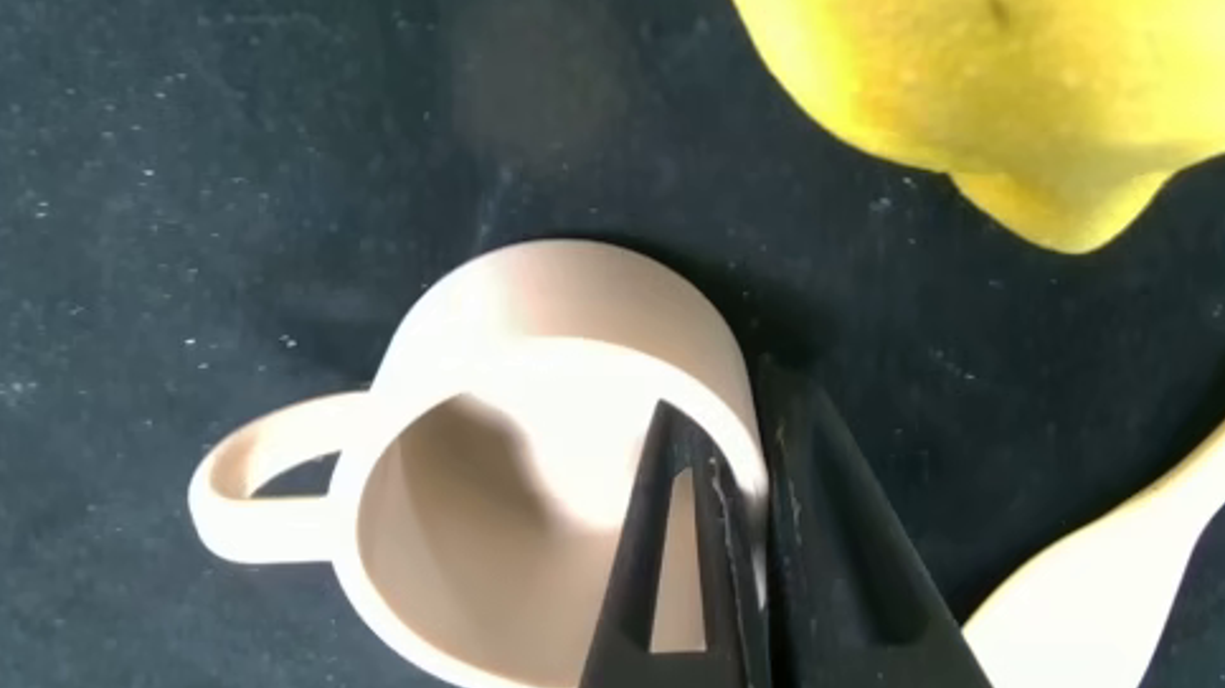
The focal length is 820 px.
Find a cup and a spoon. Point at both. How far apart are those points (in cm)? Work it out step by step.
Cup: at (564, 336), depth ≈ 9.7 cm
Spoon: at (1066, 630), depth ≈ 15.3 cm
Offset across the image ≈ 10.0 cm
Depth offset = 15.3 - 9.7 = 5.6 cm
Straight-line distance = sqrt(offset across the image^2 + depth offset^2) = sqrt(10.0^2 + 5.6^2) = 11.5 cm
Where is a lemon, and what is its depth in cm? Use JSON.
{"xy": [1043, 82], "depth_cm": 5.7}
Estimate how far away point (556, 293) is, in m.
0.10
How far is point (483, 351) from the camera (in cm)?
9.7
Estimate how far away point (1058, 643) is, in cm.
15.4
